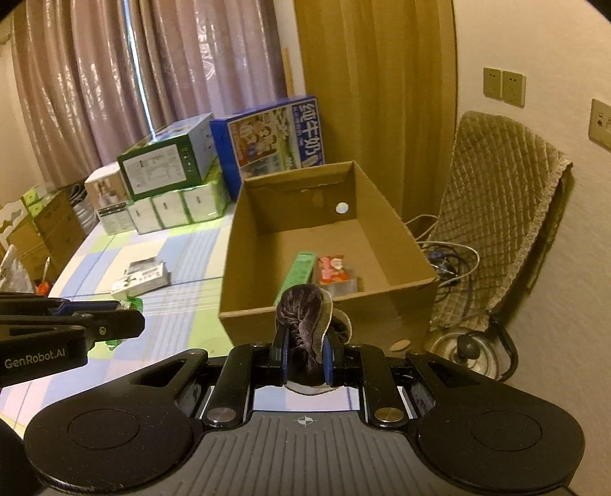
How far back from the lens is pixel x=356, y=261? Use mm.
495 mm or so.
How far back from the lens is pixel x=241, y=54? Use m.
1.241 m from the camera.
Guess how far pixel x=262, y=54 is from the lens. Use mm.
Its depth is about 1228 mm.
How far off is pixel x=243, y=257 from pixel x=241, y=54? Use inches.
They're about 56.6 in apart.
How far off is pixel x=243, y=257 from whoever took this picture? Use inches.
Looks like 16.5 in.
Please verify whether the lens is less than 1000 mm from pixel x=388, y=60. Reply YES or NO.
YES
